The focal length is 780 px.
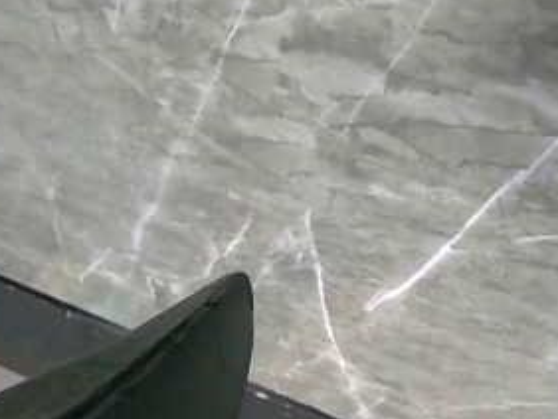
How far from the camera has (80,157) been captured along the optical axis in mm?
278

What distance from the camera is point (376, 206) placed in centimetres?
21.7

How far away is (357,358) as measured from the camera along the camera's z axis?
296mm

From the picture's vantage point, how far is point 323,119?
200mm

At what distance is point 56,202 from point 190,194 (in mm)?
75

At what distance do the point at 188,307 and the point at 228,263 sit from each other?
0.519 ft

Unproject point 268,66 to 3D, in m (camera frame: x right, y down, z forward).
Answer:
(-0.002, -0.035, 0.195)

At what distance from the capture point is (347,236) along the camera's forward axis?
23.6 cm

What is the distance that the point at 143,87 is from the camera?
22.9cm

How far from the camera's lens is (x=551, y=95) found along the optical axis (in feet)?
0.516

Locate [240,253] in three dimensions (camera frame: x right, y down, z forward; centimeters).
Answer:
(-1.2, 1.5, 27.6)

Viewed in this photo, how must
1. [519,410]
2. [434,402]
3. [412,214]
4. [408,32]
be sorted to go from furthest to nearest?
1. [434,402]
2. [519,410]
3. [412,214]
4. [408,32]

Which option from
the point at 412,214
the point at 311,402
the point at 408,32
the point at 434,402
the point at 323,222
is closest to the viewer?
the point at 408,32

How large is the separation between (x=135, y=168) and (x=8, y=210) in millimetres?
99

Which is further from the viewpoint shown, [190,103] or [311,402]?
[311,402]

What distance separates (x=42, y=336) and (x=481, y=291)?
28.6cm

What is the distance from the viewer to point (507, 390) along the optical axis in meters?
0.261

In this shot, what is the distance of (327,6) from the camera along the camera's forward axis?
0.171 m

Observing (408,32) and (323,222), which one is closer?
(408,32)

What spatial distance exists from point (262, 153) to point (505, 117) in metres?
0.078

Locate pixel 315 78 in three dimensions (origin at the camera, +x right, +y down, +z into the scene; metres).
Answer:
(0.009, -0.032, 0.190)

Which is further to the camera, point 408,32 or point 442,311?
point 442,311

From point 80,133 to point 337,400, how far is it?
0.155 metres
